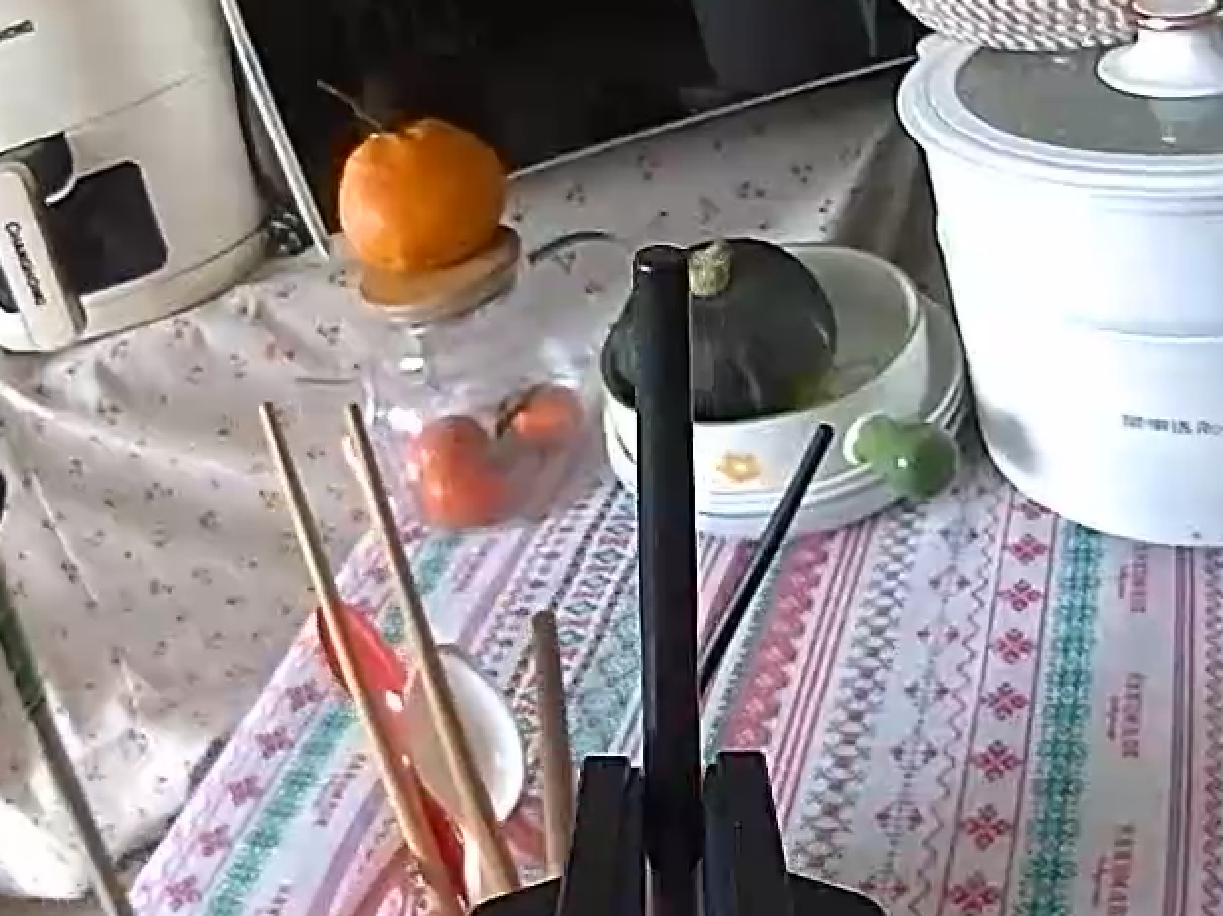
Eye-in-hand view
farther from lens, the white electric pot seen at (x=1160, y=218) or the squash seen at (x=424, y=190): The squash.
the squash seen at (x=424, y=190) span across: 78 millimeters.
